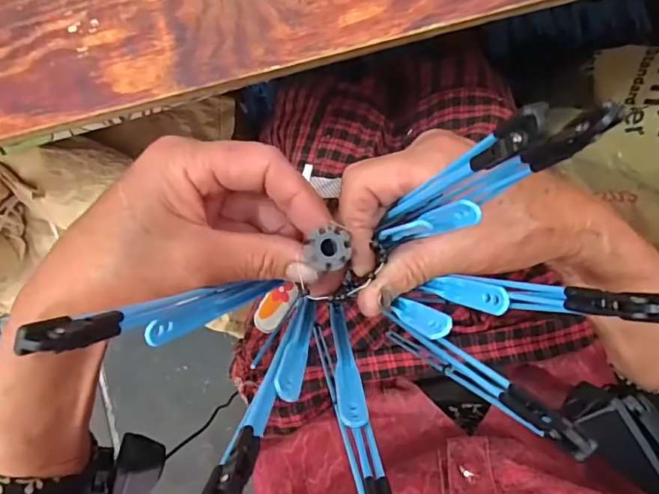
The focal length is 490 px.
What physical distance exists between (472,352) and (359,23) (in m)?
0.28

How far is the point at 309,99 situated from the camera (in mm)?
528

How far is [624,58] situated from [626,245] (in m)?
0.61

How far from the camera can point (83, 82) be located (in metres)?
0.30

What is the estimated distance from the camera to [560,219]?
0.782ft

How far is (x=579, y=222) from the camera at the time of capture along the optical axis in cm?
24.1

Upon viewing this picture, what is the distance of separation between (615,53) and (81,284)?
0.80m

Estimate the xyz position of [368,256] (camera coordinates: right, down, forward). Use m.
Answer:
(0.018, 0.004, 0.234)

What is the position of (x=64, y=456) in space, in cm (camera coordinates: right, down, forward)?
(-14.6, 11.6, 26.9)

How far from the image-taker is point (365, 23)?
274 mm

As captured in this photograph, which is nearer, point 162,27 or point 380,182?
point 380,182

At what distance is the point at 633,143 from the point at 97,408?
1166 mm

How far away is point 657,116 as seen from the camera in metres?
0.56

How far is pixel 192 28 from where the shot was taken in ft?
0.94

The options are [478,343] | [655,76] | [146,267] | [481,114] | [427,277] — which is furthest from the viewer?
[655,76]

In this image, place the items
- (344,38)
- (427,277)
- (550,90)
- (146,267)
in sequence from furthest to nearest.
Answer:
(550,90) > (344,38) > (427,277) > (146,267)

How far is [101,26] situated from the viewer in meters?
0.29

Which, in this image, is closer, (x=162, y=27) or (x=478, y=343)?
(x=162, y=27)

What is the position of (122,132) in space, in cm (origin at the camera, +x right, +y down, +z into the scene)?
(-26.6, -14.8, 62.8)

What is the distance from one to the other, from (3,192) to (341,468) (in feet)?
1.91

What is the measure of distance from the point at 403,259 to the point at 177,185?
10.9cm

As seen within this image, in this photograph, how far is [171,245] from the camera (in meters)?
0.21
